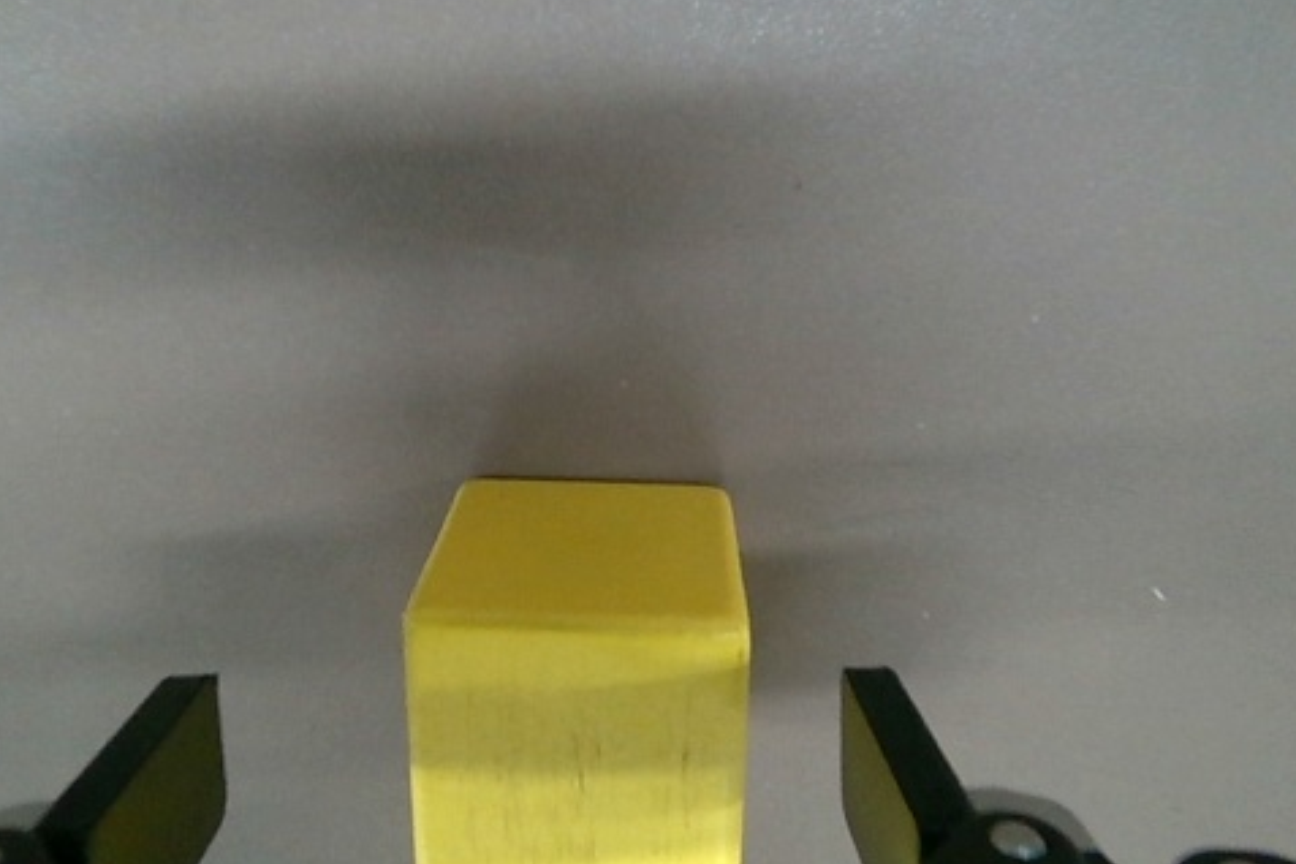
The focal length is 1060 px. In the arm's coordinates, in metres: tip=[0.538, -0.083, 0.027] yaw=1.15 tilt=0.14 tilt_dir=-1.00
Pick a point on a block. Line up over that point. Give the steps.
Block: at (582, 726)
Spot straight below the gripper: (532, 691)
Gap right in the picture ≈ 0.009 m
Gap up in the picture ≈ 0.002 m
Picture right, in the arm's axes = (cos(yaw), sin(yaw)) = (cos(1.15), sin(1.15)) = (0.408, 0.913)
Picture up, in the arm's axes = (-sin(yaw), cos(yaw)) = (-0.913, 0.408)
Move = gap right × picture right + gap up × picture up = 0.009 × (0.408, 0.913) + 0.002 × (-0.913, 0.408) = (0.002, 0.009) m
Target = tip + move = (0.538, -0.083) + (0.002, 0.009) = (0.540, -0.074) m
Length of the move = √(0.002² + 0.009²) = 0.009 m
Already lined up (within 0.02 m)? 0.009 < 0.02, so yes
